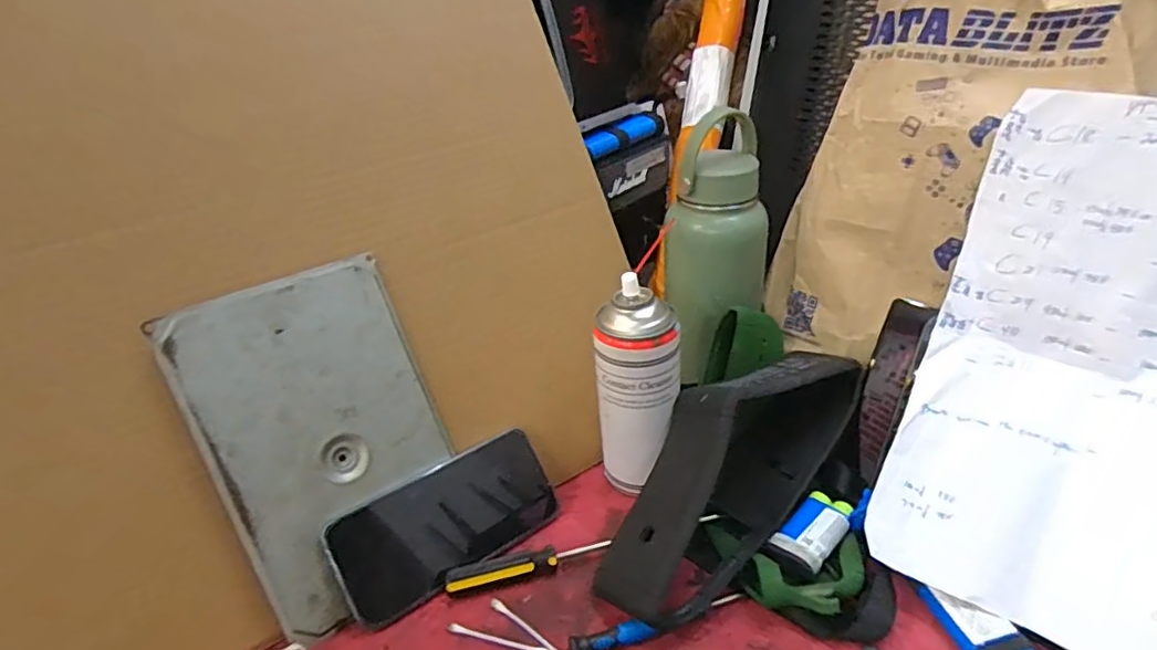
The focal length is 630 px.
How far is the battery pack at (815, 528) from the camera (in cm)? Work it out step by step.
Edge pixels: (849, 503), (797, 573)
Real size ~ 6.2 cm
Size in the image = sqrt((849 - 797)**2 + (573 - 503)**2) = 87 px
Depth = focal length * real size / size in the image = 630 * 6.2 / 87 = 44.9 cm
